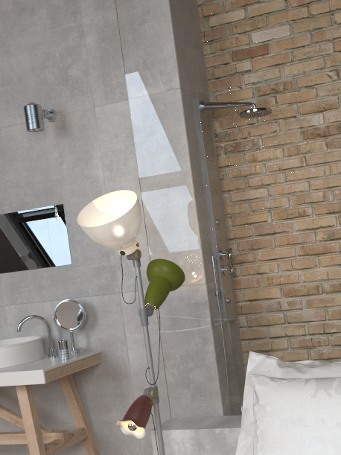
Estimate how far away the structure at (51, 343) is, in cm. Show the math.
Edge pixels: (18, 324), (56, 355)
Physical size ≈ 30.8 cm
Apparent size = √((56 − 18)² + (355 − 324)²) = 49 px
Focal length ≈ 660 px
Depth = focal length × physical size ÷ apparent size = 660 × 30.8 ÷ 49 = 414.9 cm
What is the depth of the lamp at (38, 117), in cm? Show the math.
Edge pixels: (24, 117), (56, 117)
Physical size ≈ 19.1 cm
Apparent size = 56 − 24 = 32 px
Depth = focal length × physical size ÷ apparent size = 660 × 19.1 ÷ 32 = 393.9 cm
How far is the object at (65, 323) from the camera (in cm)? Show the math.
Edge pixels: (55, 307), (77, 352)
Physical size ≈ 30.2 cm
Apparent size = √((77 − 55)² + (352 − 307)²) = 50 px
Depth = focal length × physical size ÷ apparent size = 660 × 30.2 ÷ 50 = 398.6 cm
